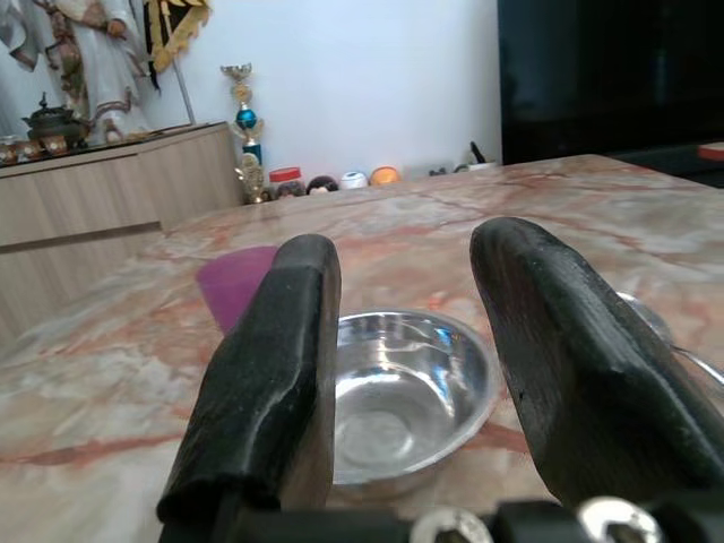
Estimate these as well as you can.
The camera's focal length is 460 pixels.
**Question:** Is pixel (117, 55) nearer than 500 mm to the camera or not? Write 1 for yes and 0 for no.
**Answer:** 0

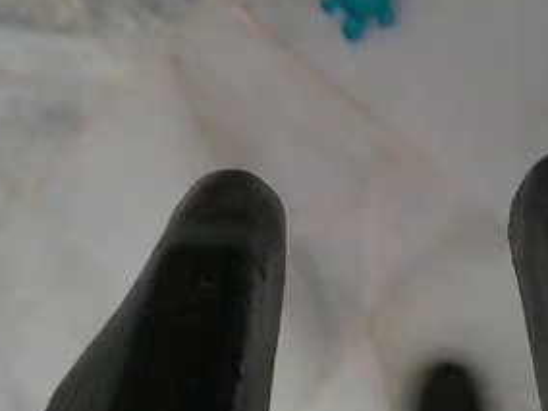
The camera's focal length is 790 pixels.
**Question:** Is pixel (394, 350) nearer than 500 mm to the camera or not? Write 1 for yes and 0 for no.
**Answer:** 0

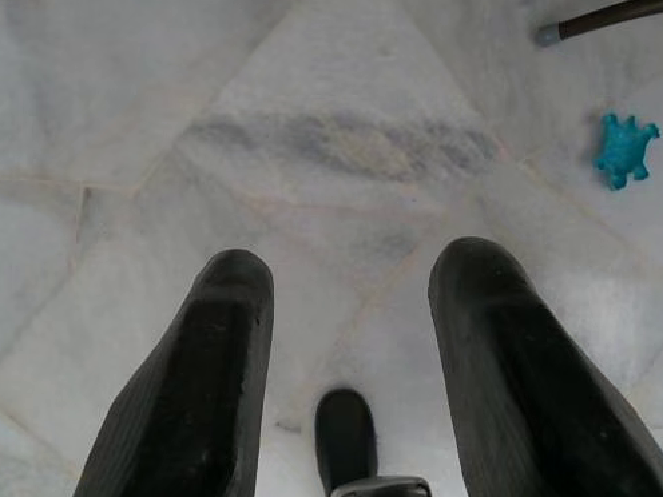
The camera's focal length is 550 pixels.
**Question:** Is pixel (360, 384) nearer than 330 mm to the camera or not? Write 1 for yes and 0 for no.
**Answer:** 0

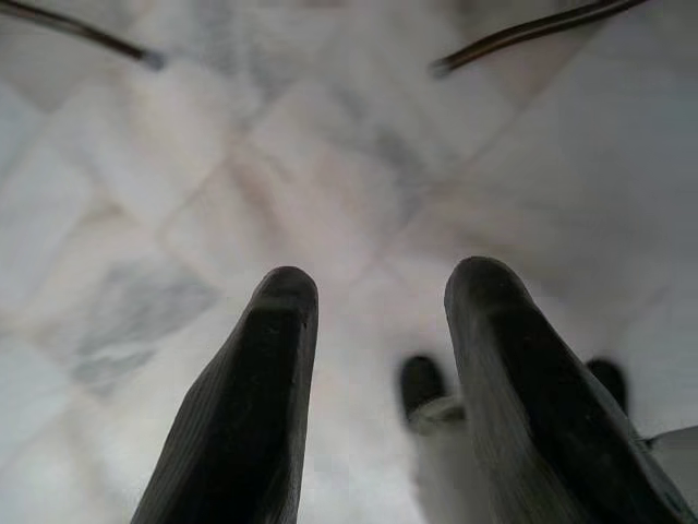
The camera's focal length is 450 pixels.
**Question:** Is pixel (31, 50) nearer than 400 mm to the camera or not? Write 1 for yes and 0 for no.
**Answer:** 0

